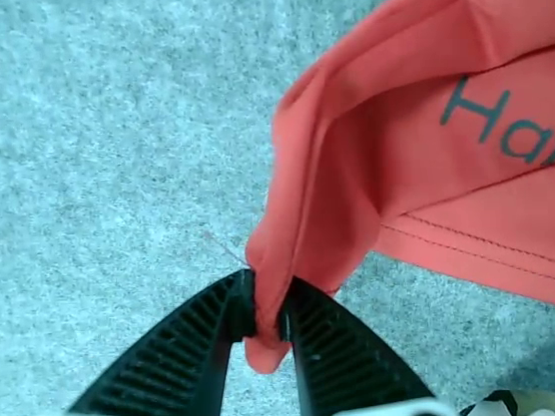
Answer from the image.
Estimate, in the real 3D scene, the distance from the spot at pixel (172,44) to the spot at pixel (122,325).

approximately 4.8 inches

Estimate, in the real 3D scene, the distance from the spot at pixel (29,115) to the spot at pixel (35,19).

approximately 1.4 inches

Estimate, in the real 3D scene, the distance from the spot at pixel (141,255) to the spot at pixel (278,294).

approximately 3.5 inches

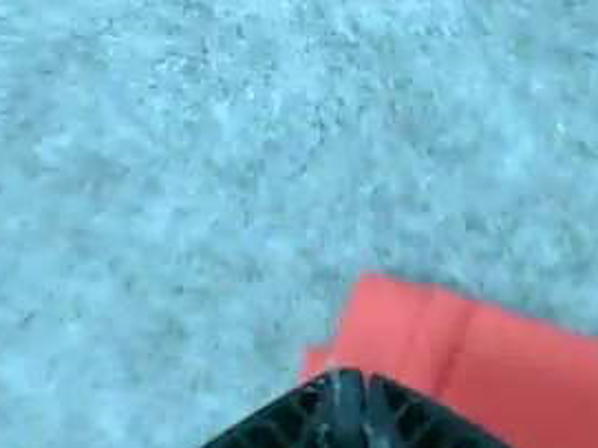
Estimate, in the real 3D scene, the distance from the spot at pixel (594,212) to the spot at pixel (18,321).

approximately 3.9 inches

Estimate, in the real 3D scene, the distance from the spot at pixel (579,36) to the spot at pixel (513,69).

approximately 0.5 inches

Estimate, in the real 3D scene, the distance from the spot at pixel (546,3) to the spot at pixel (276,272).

approximately 2.6 inches

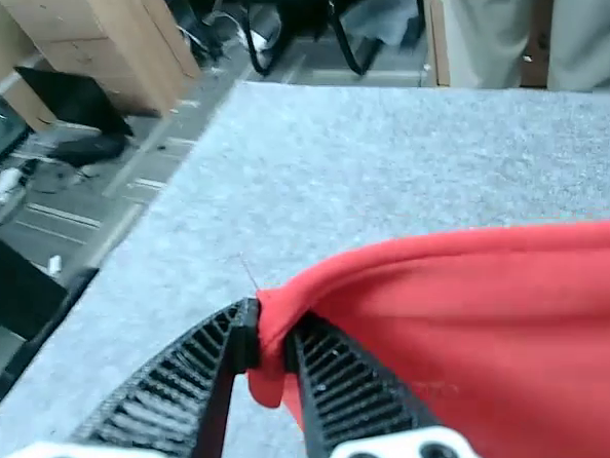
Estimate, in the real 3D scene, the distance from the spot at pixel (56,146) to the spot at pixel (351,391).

approximately 88.2 inches

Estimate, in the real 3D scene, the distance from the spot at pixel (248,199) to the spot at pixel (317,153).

approximately 3.8 inches

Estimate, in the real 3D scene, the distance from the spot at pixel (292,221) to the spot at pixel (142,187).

approximately 52.2 inches

